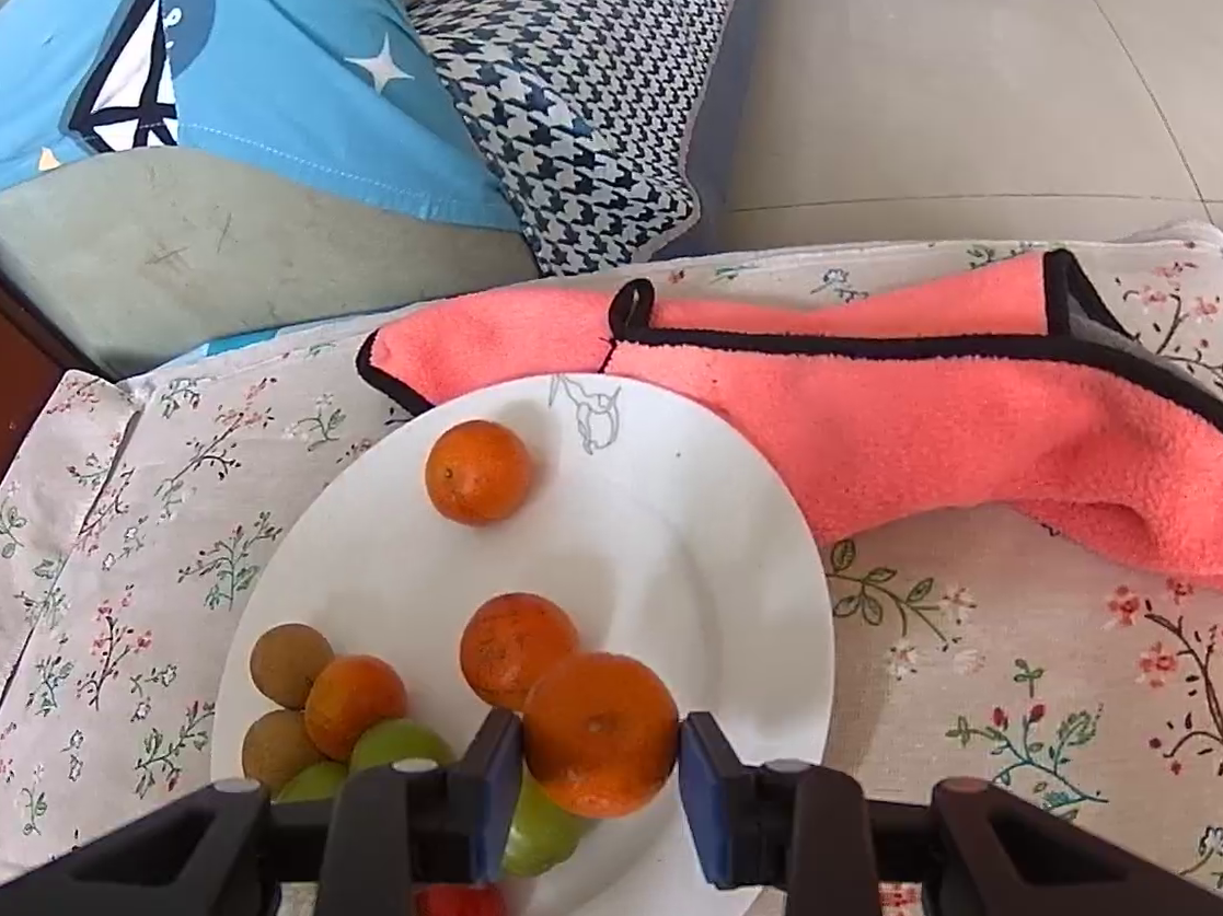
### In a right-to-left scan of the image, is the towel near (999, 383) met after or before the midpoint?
Before

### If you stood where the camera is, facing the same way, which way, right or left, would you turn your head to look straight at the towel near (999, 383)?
Right

